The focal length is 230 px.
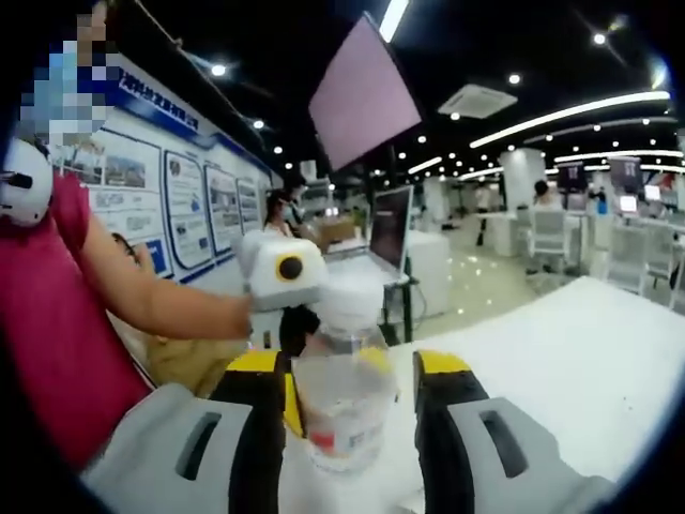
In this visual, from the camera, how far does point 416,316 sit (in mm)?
2001

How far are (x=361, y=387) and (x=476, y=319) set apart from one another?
7.231 ft

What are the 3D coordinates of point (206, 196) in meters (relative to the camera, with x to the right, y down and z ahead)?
(-1.566, -0.627, 2.121)

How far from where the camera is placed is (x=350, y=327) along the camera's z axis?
0.12 meters

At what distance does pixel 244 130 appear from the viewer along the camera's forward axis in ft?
9.68

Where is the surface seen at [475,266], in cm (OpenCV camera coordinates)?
(213.7, 21.8, 335.5)

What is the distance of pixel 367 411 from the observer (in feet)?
0.33

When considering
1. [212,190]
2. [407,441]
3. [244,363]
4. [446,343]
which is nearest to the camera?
[244,363]

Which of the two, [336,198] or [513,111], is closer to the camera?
[513,111]

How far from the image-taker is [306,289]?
203 mm

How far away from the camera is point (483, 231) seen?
4075 mm

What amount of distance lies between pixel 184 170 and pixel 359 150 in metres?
1.93

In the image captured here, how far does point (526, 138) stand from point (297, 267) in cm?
582.4

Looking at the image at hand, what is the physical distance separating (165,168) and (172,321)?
185.8cm

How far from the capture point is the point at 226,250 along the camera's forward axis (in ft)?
8.54

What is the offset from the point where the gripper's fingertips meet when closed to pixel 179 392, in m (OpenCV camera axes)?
(-0.215, 0.114, 0.052)

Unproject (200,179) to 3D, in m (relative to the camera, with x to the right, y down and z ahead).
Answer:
(-1.573, -0.791, 1.984)

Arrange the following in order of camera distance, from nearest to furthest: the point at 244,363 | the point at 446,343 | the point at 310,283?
the point at 244,363, the point at 310,283, the point at 446,343

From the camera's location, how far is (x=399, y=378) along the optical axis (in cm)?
40.4

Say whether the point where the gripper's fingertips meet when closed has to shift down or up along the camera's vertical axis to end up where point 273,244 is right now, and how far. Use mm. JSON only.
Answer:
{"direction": "up", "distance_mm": 63}

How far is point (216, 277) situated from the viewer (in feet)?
7.41

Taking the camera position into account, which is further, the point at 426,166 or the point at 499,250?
the point at 426,166

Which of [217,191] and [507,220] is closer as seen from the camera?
[217,191]

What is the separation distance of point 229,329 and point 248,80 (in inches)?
108.47

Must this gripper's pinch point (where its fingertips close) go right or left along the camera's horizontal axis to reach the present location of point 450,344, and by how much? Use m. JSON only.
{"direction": "right", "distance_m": 0.240}

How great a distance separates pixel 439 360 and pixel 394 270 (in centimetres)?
53.7

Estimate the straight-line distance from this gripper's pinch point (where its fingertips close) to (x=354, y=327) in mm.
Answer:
22
